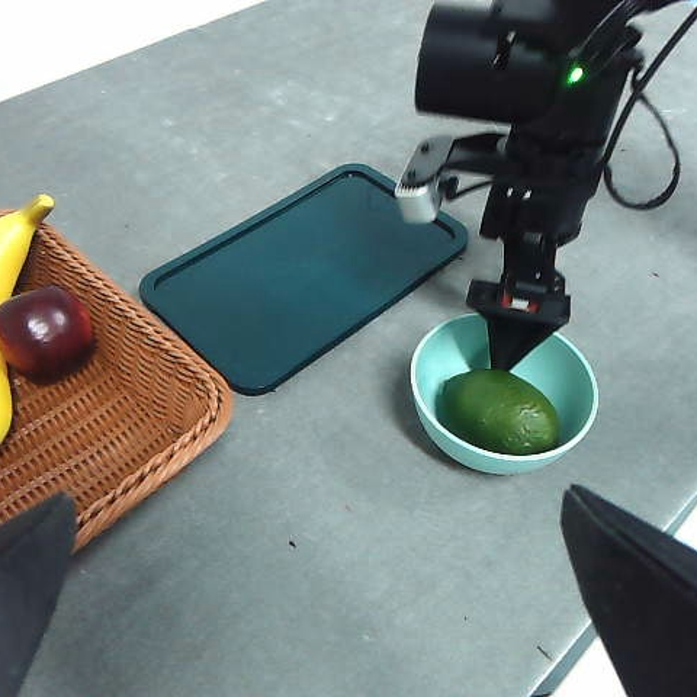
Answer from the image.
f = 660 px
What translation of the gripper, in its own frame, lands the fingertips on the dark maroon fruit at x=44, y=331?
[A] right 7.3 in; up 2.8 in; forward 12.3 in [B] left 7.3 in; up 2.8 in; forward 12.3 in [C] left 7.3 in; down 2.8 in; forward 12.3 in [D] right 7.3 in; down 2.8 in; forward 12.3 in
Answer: [C]
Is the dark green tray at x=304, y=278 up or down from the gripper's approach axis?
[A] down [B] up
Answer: [A]
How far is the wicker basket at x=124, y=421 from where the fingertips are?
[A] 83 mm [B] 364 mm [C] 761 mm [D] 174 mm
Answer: [B]
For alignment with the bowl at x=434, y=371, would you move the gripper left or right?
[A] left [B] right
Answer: [B]
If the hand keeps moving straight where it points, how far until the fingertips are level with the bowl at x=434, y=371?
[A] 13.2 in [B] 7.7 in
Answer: [A]
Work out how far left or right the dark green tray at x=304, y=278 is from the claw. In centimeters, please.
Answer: left 1.6 cm
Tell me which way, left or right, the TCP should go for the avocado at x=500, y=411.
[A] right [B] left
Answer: [A]
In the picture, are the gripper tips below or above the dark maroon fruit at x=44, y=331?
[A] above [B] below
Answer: [B]
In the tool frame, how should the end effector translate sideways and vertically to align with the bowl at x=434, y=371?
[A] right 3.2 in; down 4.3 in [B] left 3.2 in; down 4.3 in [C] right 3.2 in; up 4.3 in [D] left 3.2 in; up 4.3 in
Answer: [A]
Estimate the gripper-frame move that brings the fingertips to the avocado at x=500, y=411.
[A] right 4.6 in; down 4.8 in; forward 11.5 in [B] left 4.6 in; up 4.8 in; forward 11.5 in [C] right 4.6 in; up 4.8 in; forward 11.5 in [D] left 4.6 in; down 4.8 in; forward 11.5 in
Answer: [A]
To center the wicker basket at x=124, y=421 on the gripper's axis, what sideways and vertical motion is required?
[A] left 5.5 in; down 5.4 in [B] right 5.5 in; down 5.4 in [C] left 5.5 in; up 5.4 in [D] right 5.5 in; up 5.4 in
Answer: [A]
